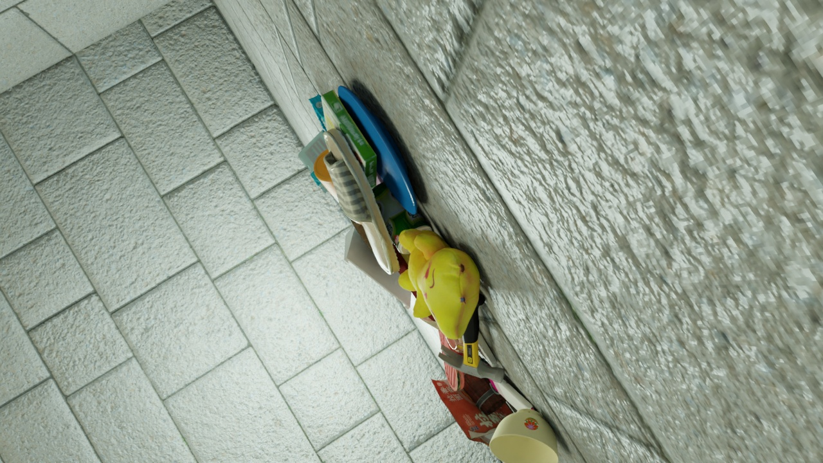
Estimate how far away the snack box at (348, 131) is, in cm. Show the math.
Opposite edges: (321, 94), (376, 180)
True size across the view ≈ 17.1 cm
Size in pixels = √((376 − 321)² + (180 − 94)²) = 102 px
Focal length ≈ 590 px
Depth = focal length × true size ÷ size in pixels = 590 × 17.1 ÷ 102 = 98.9 cm
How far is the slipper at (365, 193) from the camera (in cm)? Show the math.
Opposite edges: (325, 131), (392, 273)
True size across the view ≈ 26.1 cm
Size in pixels = √((392 − 325)² + (273 − 131)²) = 157 px
Depth = focal length × true size ÷ size in pixels = 590 × 26.1 ÷ 157 = 98.1 cm
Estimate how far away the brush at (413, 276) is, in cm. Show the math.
Opposite edges: (425, 244), (423, 319)
True size across the view ≈ 13.4 cm
Size in pixels = √((425 − 423)² + (319 − 244)²) = 75 px
Depth = focal length × true size ÷ size in pixels = 590 × 13.4 ÷ 75 = 105.4 cm
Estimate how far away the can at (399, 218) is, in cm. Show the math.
Opposite edges: (383, 182), (430, 230)
True size across the view ≈ 11.5 cm
Size in pixels = √((430 − 383)² + (230 − 182)²) = 67 px
Depth = focal length × true size ÷ size in pixels = 590 × 11.5 ÷ 67 = 101.3 cm
